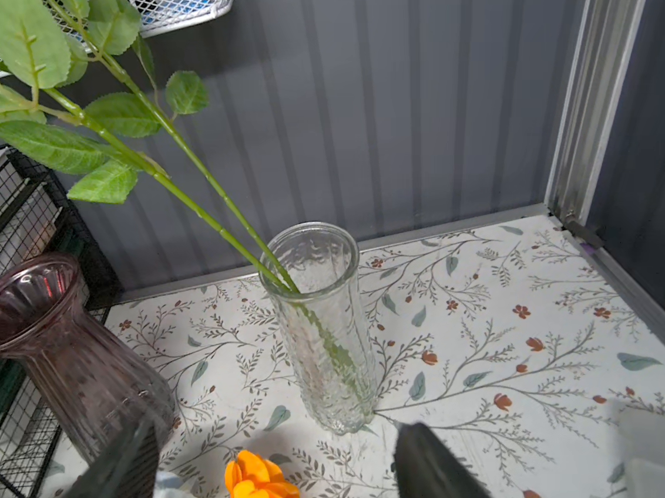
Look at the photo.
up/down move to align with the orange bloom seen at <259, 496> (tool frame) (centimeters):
down: 24.1
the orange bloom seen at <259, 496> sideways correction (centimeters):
left: 1.7
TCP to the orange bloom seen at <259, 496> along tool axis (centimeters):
12.8
